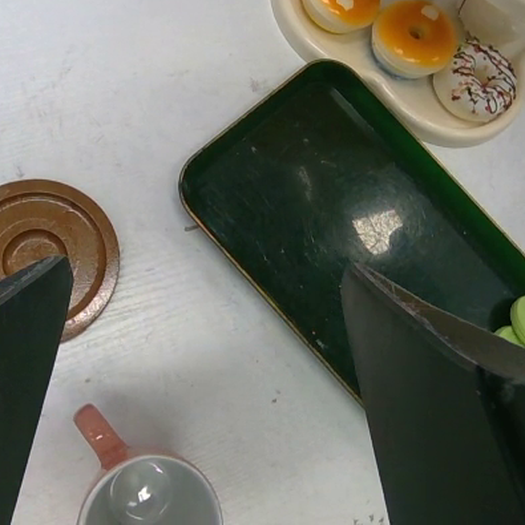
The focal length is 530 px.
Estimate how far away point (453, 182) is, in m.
0.408
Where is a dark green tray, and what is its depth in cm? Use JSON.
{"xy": [318, 185], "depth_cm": 40.4}
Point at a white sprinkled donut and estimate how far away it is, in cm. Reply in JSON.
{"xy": [477, 87], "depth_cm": 42.3}
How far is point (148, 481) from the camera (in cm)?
29.0
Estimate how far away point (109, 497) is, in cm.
28.3
